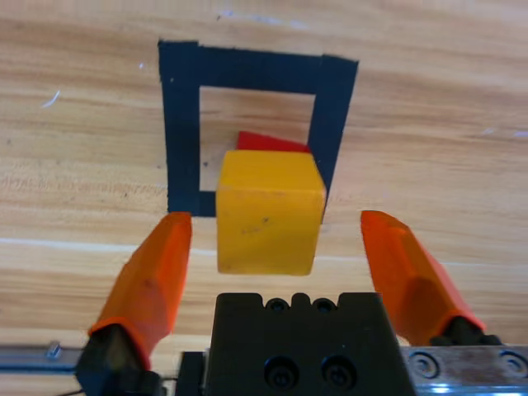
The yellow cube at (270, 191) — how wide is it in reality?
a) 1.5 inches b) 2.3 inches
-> a) 1.5 inches
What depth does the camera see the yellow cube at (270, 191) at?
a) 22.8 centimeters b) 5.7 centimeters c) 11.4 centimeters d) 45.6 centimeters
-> c) 11.4 centimeters
